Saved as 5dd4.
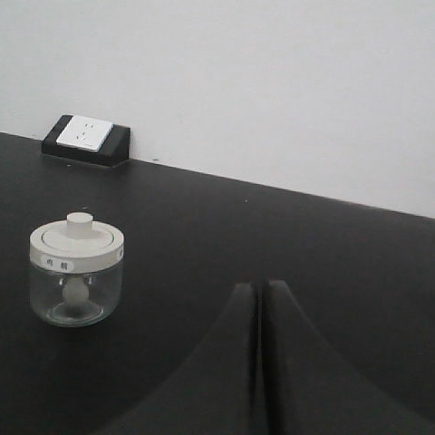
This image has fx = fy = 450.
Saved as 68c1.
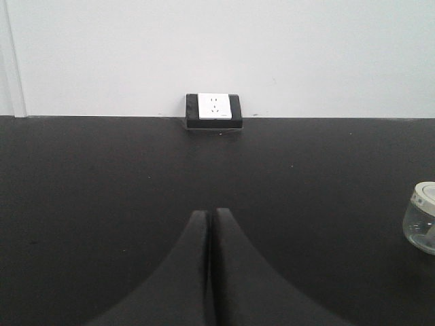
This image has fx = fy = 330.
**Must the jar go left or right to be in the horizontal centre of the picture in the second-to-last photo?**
Right.

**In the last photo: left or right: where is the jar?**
Right.

